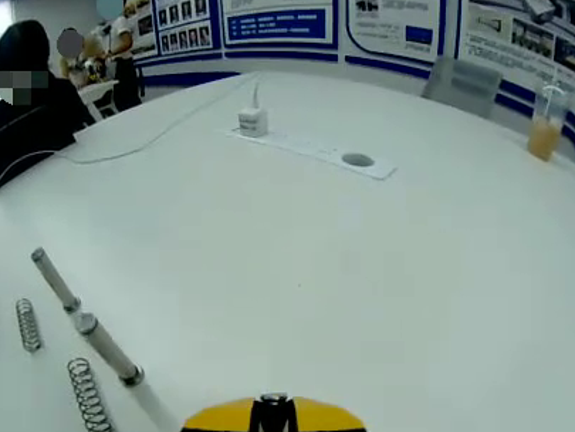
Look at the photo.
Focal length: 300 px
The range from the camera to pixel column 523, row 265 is 0.218 meters.
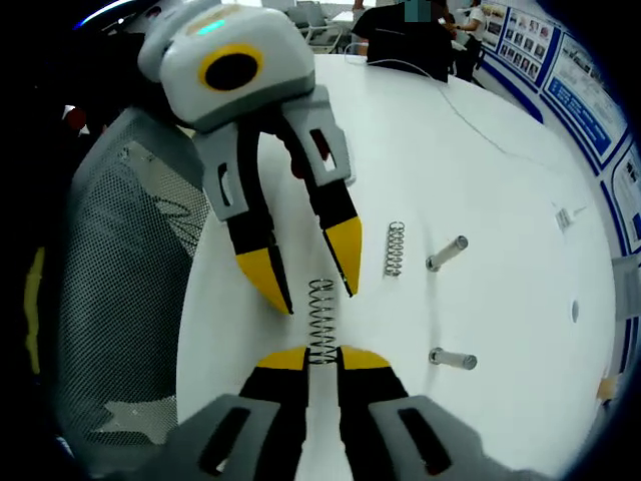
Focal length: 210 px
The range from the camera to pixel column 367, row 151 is 0.250 meters.
